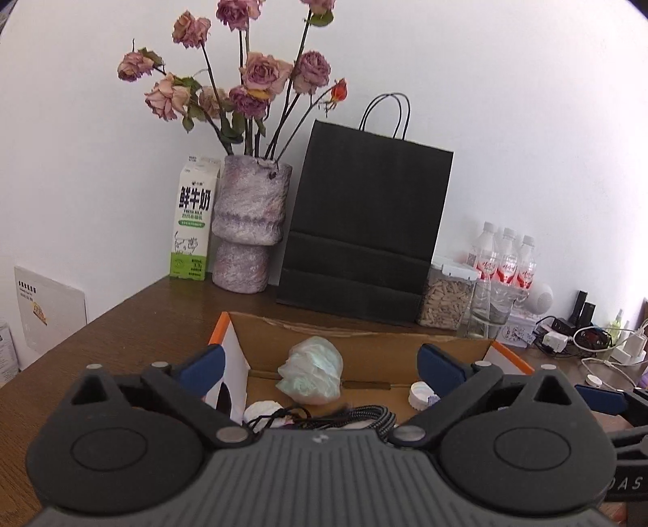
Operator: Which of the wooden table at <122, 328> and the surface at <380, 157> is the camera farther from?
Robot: The surface at <380, 157> is farther.
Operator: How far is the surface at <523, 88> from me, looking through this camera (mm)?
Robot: Roughly 525 mm.
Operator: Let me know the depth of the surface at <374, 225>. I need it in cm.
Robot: Roughly 50.4 cm from the viewpoint.
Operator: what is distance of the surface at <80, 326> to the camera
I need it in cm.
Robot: Roughly 68.6 cm from the viewpoint.
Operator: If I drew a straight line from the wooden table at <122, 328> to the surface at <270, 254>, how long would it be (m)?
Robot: About 0.317 m apart.
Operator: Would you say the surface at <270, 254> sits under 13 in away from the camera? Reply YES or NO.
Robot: NO
